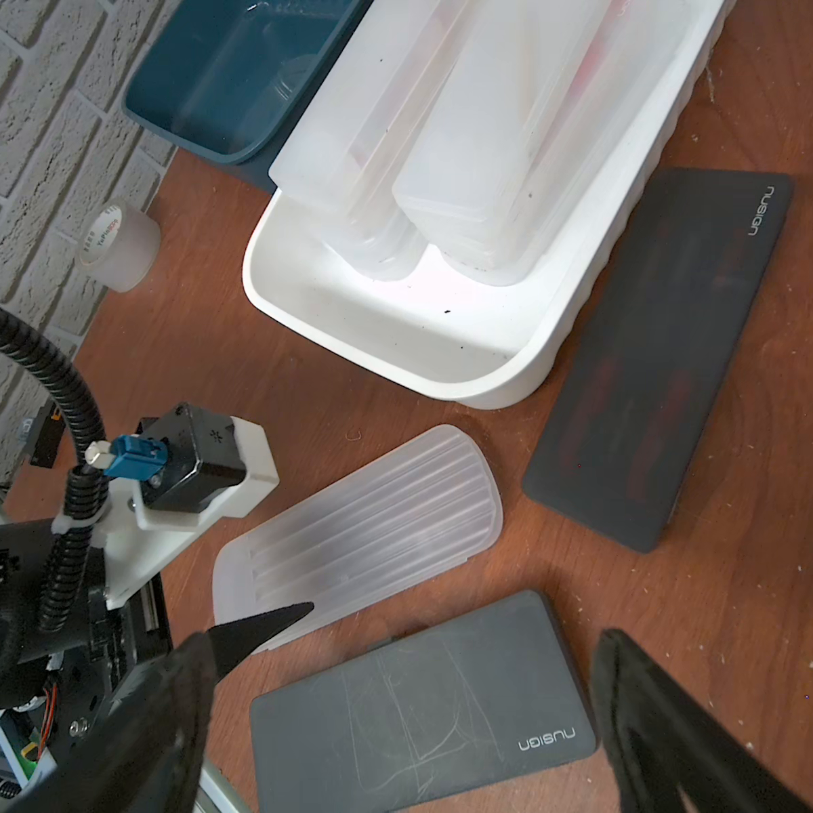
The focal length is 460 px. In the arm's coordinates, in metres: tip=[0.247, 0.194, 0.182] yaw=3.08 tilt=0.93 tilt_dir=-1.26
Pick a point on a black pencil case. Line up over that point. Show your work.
Black pencil case: at (414, 709)
Spot straight below the gripper: (543, 623)
Offset right in the image ≈ -0.070 m
Offset up in the image ≈ -0.039 m
Image right, in the arm's axes = (cos(yaw), sin(yaw)) = (cos(3.08), sin(3.08)) = (-0.998, 0.062)
Image up, in the arm's axes = (-sin(yaw), cos(yaw)) = (-0.062, -0.998)
Move = offset right · image right + offset up · image up = -0.070 · (-0.998, 0.062) + (-0.039) · (-0.062, -0.998) = (0.072, 0.035) m
Goal = tip + move = (0.247, 0.194) + (0.072, 0.035) = (0.319, 0.229) m
Distance to move = √(0.072² + 0.035²) = 0.080 m
Lined up to begin with (within 0.02 m)? 0.080 ≥ 0.02, so no
